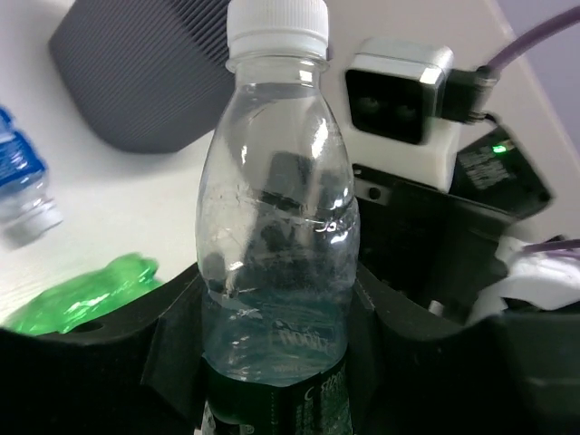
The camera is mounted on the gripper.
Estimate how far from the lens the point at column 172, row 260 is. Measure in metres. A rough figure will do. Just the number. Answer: 0.49
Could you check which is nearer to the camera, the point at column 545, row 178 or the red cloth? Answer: No red cloth in view
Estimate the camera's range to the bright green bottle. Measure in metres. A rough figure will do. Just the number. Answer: 0.32
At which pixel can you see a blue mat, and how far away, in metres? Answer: Blue mat not found
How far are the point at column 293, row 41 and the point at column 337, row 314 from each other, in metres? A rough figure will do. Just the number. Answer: 0.08
